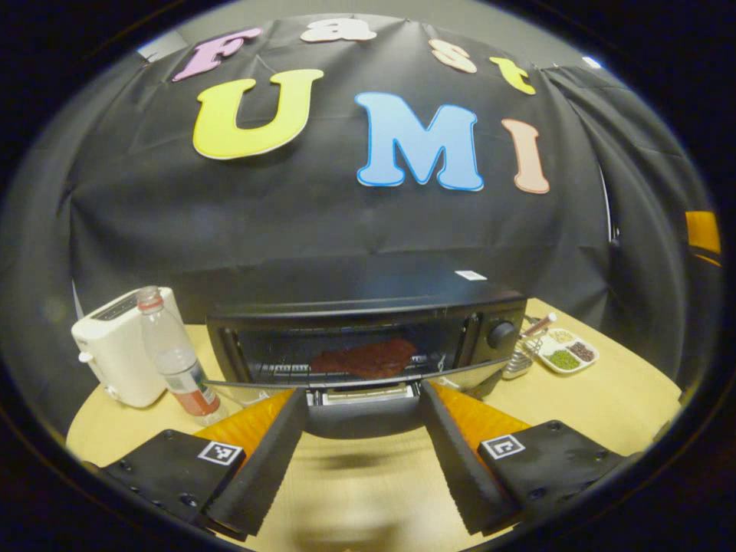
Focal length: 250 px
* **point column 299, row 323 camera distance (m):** 0.20
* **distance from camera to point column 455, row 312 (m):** 0.21
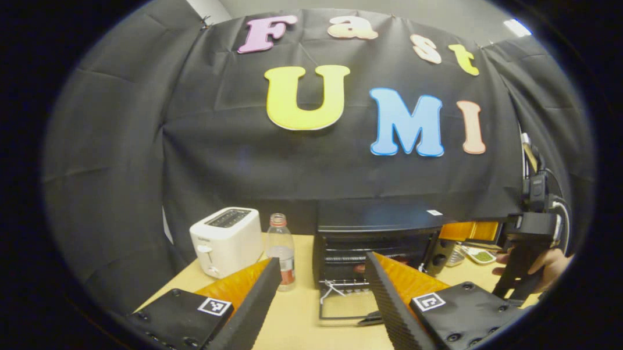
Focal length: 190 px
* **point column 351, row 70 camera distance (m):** 0.65
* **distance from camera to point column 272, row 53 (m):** 0.66
